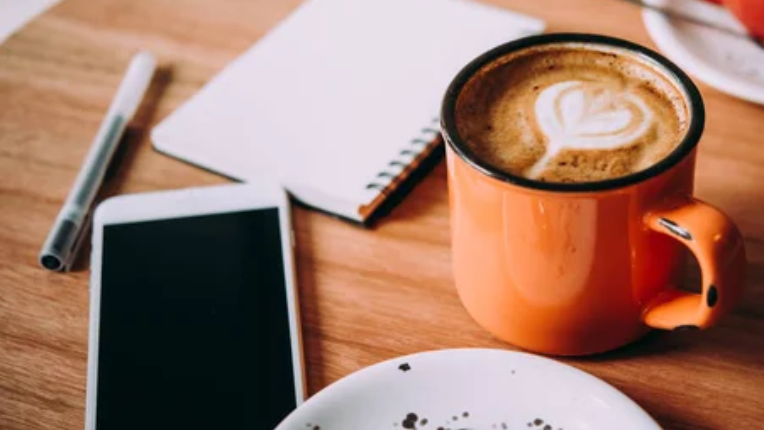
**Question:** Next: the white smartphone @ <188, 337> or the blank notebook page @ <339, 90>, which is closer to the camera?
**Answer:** the white smartphone

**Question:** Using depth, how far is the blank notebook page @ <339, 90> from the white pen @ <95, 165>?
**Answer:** 0.102 m

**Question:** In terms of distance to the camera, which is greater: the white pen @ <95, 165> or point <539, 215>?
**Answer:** the white pen @ <95, 165>

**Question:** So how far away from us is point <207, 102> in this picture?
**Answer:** 0.630 m

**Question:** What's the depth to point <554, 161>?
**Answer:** 0.515 m

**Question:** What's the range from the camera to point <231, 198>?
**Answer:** 0.582 m

